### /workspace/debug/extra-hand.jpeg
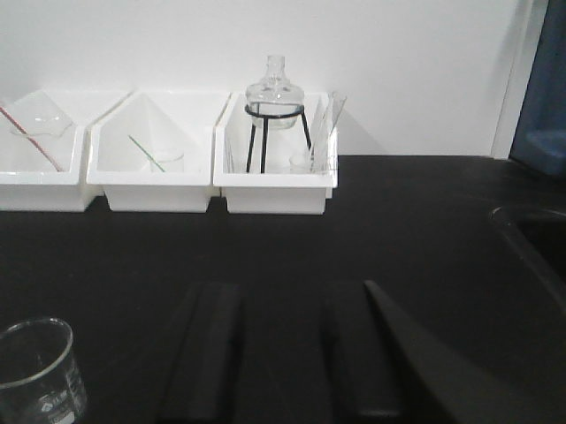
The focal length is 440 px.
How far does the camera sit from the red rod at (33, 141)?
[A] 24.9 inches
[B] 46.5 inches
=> A
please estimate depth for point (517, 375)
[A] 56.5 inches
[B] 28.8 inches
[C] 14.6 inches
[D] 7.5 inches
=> C
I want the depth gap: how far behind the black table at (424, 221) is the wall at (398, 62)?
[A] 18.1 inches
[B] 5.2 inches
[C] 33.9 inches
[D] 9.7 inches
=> B
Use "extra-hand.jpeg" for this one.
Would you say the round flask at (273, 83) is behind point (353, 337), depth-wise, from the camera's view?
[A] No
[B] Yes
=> B
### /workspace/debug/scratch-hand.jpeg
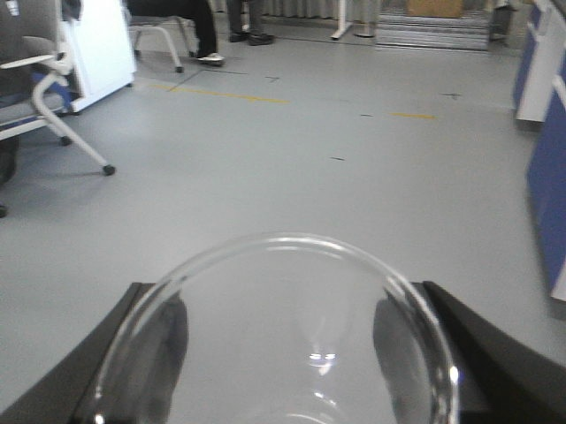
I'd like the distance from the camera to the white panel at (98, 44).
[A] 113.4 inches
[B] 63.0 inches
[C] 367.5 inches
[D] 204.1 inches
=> A
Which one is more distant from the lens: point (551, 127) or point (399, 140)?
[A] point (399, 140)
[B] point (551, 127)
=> A
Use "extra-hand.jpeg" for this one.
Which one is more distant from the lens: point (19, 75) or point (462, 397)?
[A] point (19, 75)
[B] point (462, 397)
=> A
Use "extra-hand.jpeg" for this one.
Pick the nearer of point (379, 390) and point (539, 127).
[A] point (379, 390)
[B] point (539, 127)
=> A
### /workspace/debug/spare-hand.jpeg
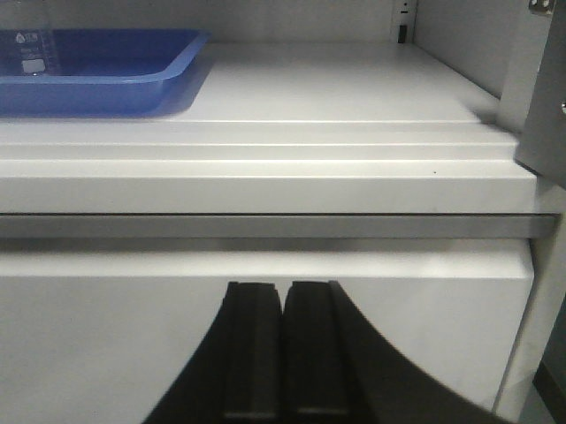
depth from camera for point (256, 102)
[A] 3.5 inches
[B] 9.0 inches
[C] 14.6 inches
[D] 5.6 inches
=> C
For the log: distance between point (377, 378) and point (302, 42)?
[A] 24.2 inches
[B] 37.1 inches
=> A
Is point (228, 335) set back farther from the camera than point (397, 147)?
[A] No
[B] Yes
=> A
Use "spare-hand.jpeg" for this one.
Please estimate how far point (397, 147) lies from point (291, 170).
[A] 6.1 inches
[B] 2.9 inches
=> B
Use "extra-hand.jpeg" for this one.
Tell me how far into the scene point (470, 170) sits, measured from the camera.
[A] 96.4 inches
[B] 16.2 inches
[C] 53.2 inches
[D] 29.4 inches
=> D
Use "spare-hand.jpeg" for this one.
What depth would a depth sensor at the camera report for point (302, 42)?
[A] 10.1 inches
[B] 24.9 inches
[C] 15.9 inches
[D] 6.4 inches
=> B
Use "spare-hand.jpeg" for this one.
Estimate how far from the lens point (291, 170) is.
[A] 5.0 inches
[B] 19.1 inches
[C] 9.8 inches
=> C
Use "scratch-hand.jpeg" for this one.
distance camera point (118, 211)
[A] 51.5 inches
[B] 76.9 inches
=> B
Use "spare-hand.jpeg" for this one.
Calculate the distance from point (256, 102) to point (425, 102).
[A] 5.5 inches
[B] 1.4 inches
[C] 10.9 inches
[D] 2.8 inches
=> A
